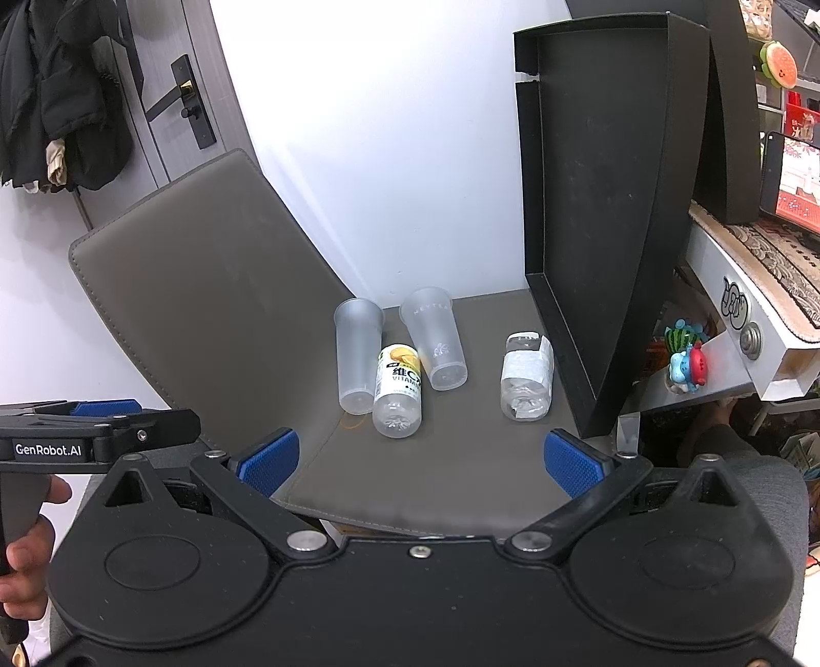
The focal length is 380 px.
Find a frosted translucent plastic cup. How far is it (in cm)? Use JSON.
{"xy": [425, 311], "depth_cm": 56.5}
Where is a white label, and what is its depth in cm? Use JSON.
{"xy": [397, 369], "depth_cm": 50.0}
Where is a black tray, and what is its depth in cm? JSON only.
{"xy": [616, 100], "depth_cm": 26.0}
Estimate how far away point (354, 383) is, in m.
0.52
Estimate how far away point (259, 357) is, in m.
0.50
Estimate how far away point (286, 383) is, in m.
0.53
